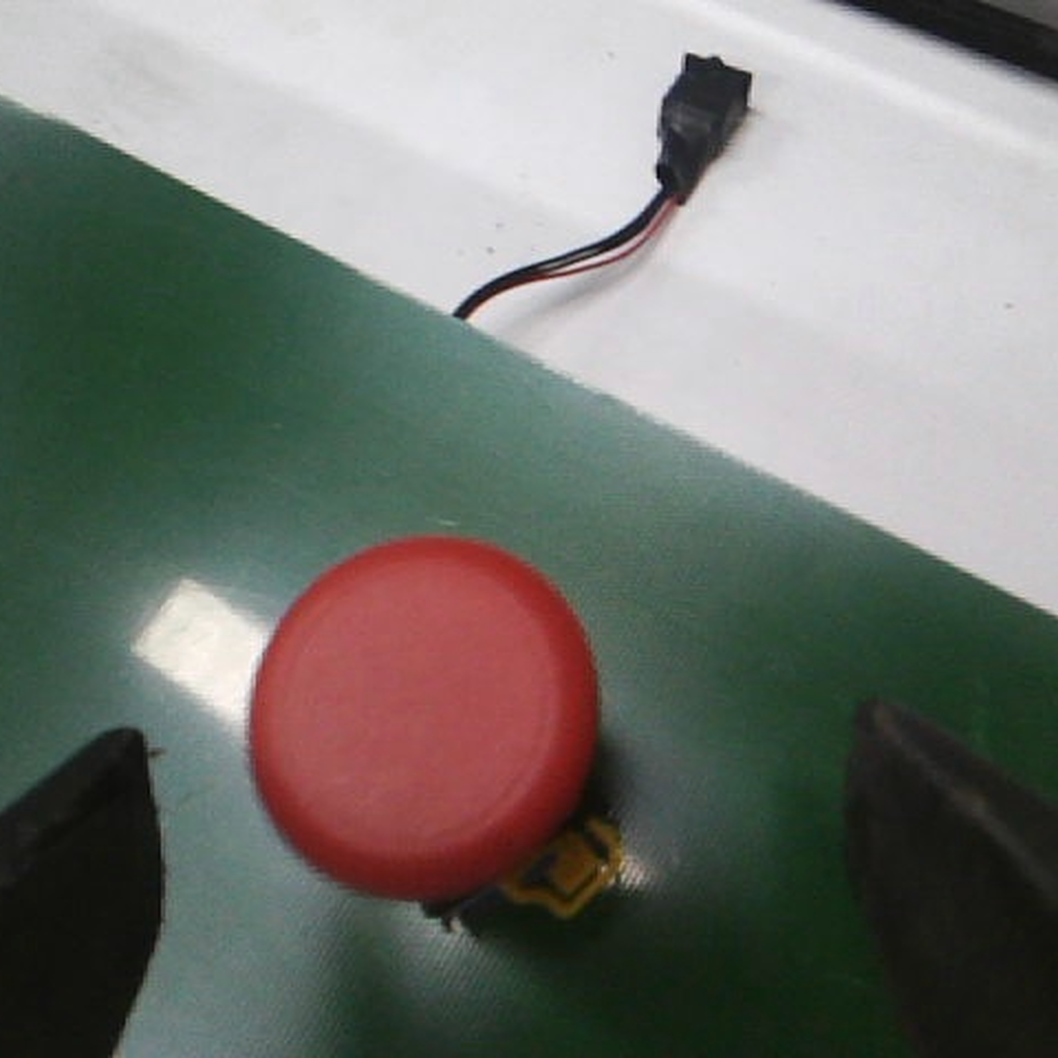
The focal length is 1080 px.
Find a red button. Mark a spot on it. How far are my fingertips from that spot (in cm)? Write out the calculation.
Where the fingertips would meet: pixel (517, 801), depth ≈ 11.7 cm
Red button: pixel (424, 706), depth ≈ 10.9 cm
Forward = object depth − fingertip depth = 10.9 − 11.7 = -0.8 cm
Right of the fingertips ≈ -1.0 cm
Down from the fingertips ≈ -1.2 cm
Total distance = √(forward² + right² + down²) = √((-0.8)² + (-1.0)² + (-1.2)²) = 1.8 cm
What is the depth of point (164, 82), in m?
0.338
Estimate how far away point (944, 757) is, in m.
0.099
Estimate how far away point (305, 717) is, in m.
0.110
